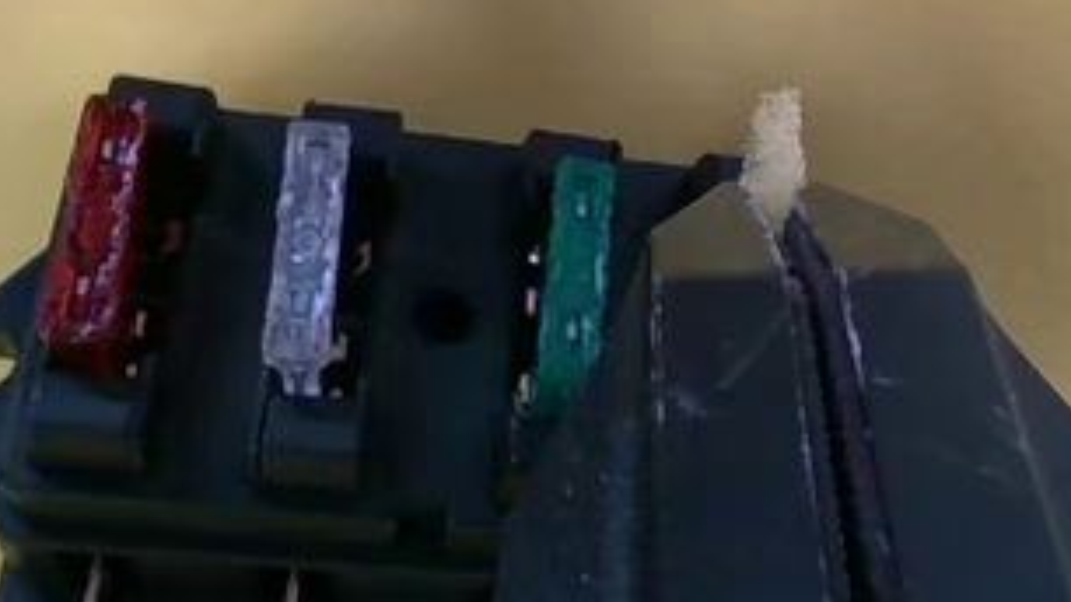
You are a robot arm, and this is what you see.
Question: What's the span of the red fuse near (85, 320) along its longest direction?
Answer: Around 22 millimetres.

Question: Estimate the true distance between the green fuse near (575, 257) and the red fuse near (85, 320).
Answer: Around 37 millimetres.

